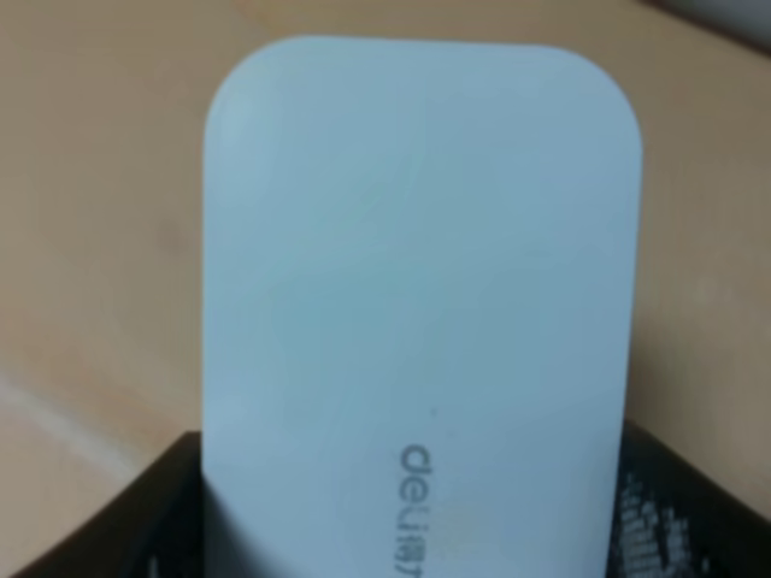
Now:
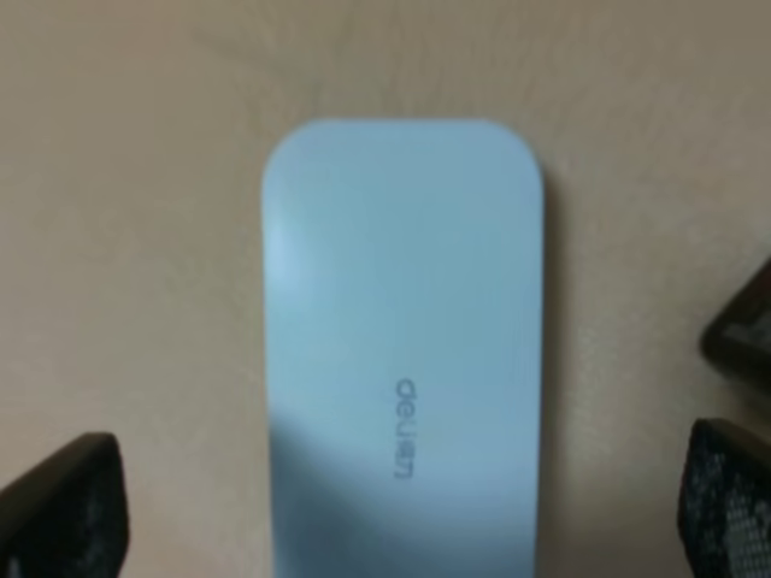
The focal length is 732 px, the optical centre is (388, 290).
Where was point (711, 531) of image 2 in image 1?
on the gripper
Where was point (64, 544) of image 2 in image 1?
on the gripper
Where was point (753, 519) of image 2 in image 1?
on the gripper
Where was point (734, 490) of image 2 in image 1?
on the gripper
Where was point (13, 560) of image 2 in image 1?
on the gripper
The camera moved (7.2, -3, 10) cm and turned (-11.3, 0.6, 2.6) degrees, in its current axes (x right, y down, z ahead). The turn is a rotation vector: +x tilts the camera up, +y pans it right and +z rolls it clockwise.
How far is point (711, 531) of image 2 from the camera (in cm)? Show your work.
Same point in image 1: it moves with the camera, so can't triangulate
Depth ≈ 12.2 cm
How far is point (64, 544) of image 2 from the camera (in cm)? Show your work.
Same point in image 1: it moves with the camera, so can't triangulate
Depth ≈ 10.1 cm
